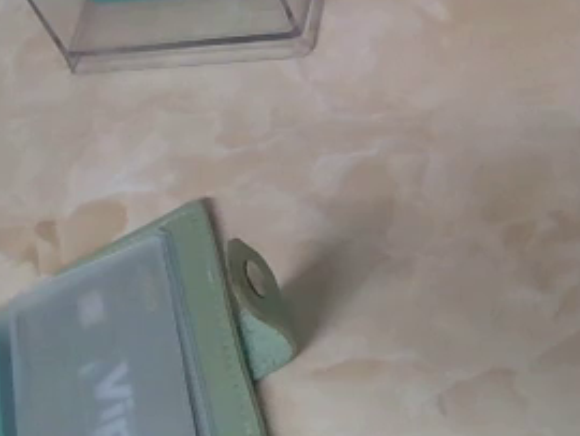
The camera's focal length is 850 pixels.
the spot at pixel [385, 366] z-depth (cm): 23.6
the spot at pixel [265, 248] distance to camera (cm): 26.7
depth reading for the spot at pixel [24, 430] (cm): 27.3
